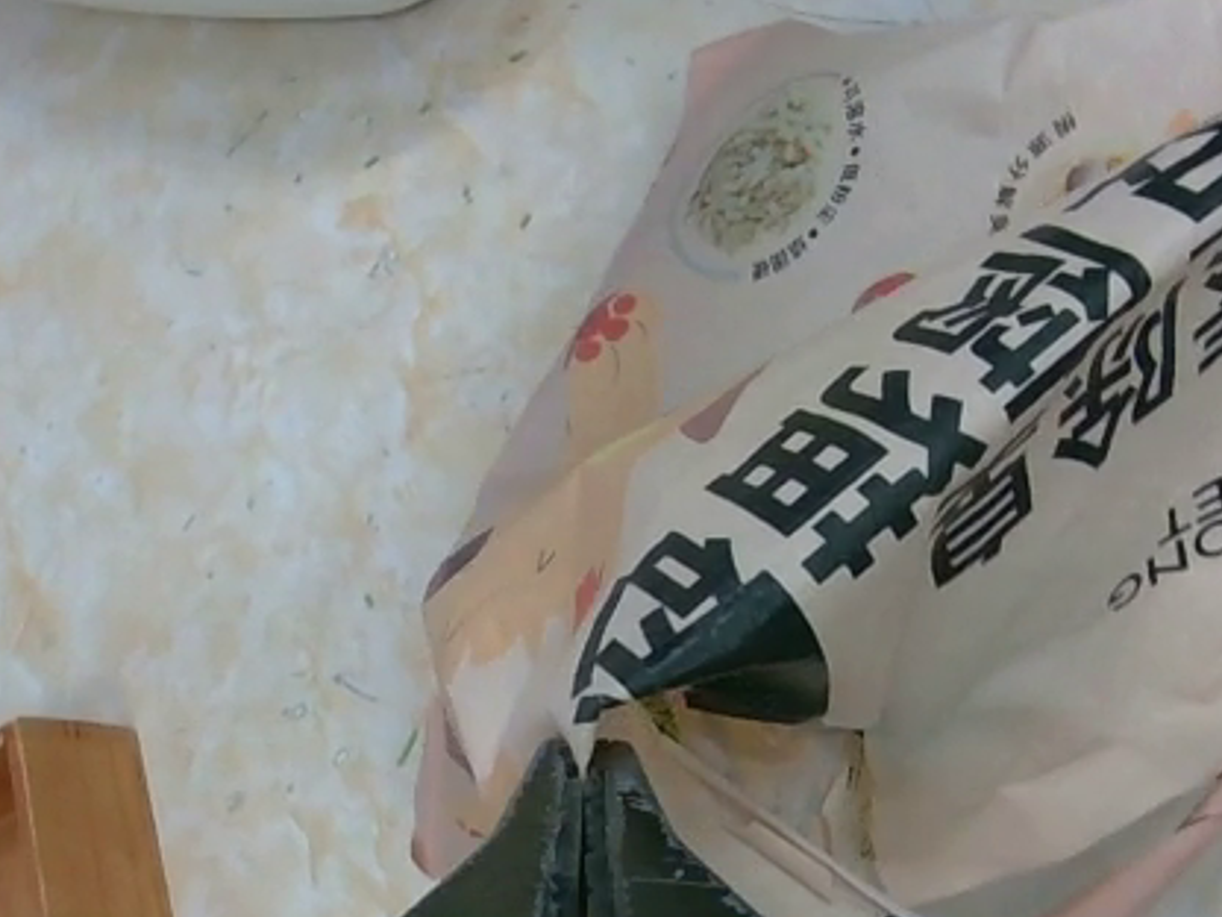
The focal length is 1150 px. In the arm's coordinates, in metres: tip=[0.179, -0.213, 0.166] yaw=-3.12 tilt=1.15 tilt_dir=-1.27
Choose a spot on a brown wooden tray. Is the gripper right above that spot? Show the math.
Brown wooden tray: pixel (24, 830)
Where the gripper would land: (940, 813)
Error right in the image ≈ -0.266 m
Error up in the image ≈ -0.001 m
Image right, in the arm's axes = (cos(yaw), sin(yaw)) = (cos(-3.12), sin(-3.12)) = (-1.000, -0.022)
Image up, in the arm's axes = (-sin(yaw), cos(yaw)) = (0.022, -1.000)
Move = error right · image right + error up · image up = -0.266 · (-1.000, -0.022) + (-0.001) · (0.022, -1.000) = (0.266, 0.007) m
New position = tip + move = (0.179, -0.213) + (0.266, 0.007) = (0.445, -0.206) m
Distance to move = √(0.266² + 0.007²) = 0.266 m
Lined up (within 0.02 m)? 0.266 ≥ 0.02, so no
